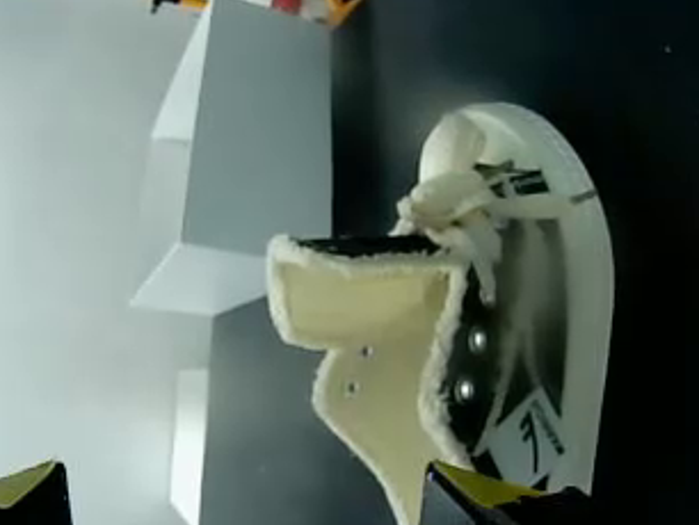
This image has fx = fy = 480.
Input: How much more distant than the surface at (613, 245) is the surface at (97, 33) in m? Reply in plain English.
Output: Relative to the camera, the surface at (97, 33) is deeper than the surface at (613, 245) by 1.38 meters.
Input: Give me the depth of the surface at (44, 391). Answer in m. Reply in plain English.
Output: From where the picture was taken, the surface at (44, 391) is about 1.25 meters away.
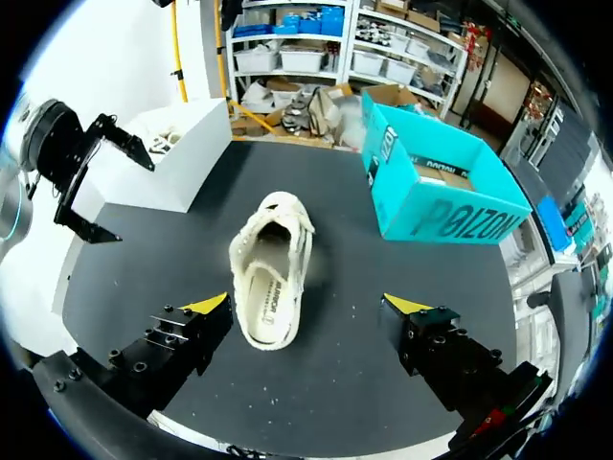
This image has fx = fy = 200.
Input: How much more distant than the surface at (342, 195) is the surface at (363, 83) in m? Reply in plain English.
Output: Relative to the camera, the surface at (363, 83) is deeper than the surface at (342, 195) by 1.19 meters.
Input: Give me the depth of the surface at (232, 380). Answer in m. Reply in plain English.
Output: From where the picture was taken, the surface at (232, 380) is about 0.22 meters away.
